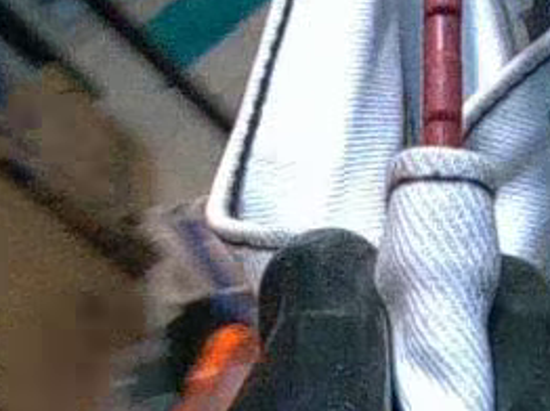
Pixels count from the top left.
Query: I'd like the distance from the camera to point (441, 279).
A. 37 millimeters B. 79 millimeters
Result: B
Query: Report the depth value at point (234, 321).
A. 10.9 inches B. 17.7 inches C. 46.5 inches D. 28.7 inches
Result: C
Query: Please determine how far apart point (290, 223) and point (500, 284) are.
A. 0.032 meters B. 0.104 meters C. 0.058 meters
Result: A
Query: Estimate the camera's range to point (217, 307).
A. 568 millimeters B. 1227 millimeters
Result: B
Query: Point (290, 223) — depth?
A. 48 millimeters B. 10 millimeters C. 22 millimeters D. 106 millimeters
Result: D
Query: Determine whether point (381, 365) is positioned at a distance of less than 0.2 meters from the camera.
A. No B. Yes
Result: B
